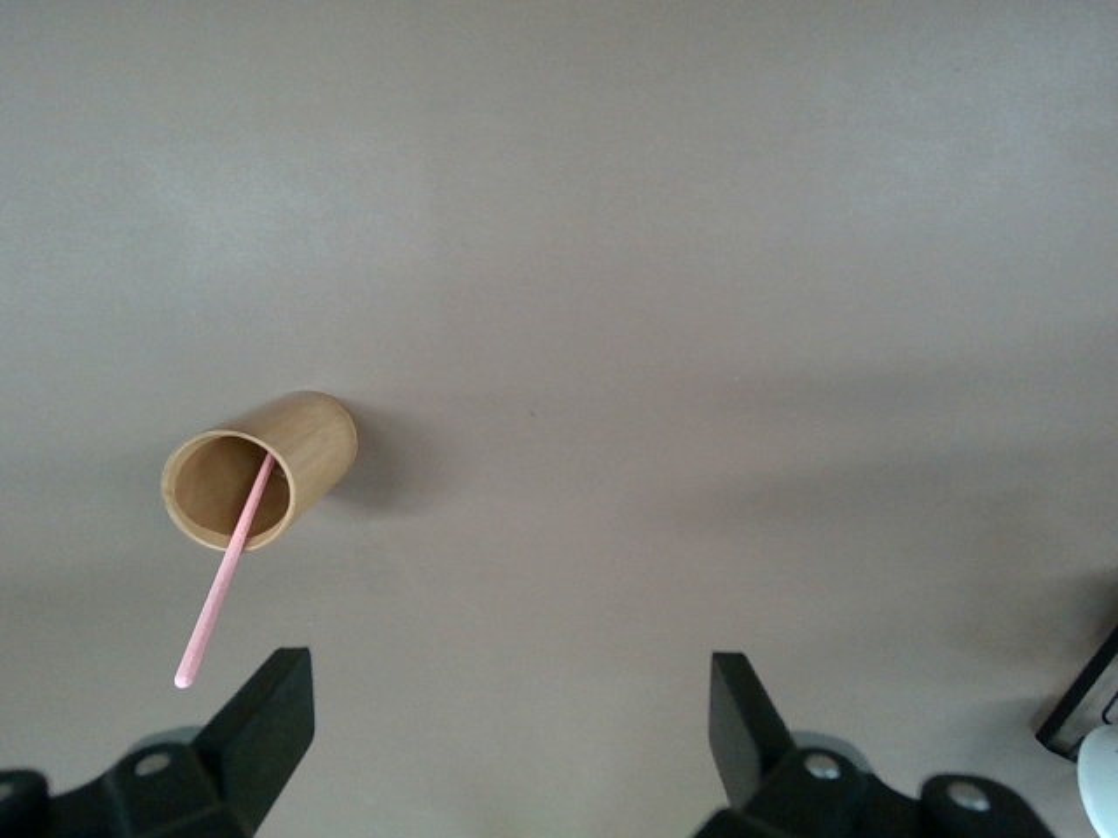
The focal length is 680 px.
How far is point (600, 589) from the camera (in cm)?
55.8
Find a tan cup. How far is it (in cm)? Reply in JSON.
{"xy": [308, 432], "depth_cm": 46.0}
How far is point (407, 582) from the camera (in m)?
0.559
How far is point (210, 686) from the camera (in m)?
0.585
